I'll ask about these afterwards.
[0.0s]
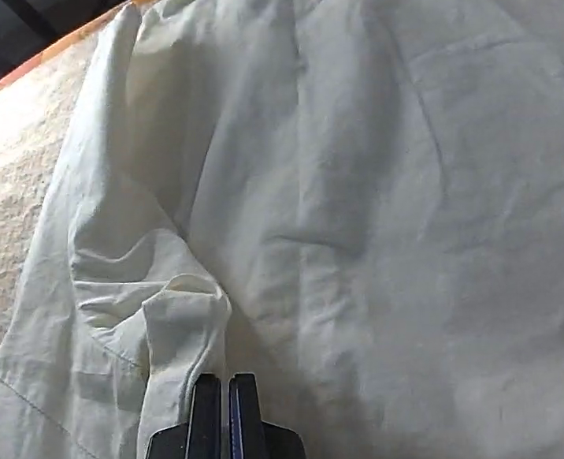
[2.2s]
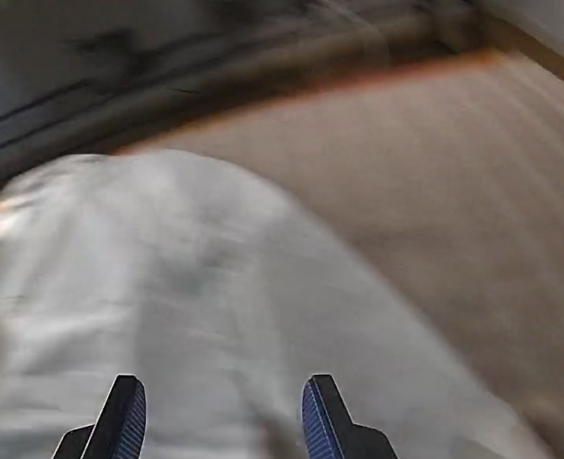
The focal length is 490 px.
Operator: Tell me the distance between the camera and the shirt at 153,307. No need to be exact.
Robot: Roughly 0.33 meters.
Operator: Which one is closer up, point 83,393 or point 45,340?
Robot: Point 83,393 is nearer the lens.
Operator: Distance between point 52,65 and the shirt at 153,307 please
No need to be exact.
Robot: Approximately 1.30 meters.
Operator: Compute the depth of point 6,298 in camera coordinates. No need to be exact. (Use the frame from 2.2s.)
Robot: Roughly 0.39 meters.
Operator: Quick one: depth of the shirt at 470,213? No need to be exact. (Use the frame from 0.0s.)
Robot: 0.13 meters.
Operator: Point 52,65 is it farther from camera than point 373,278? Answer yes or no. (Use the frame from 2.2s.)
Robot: Yes.
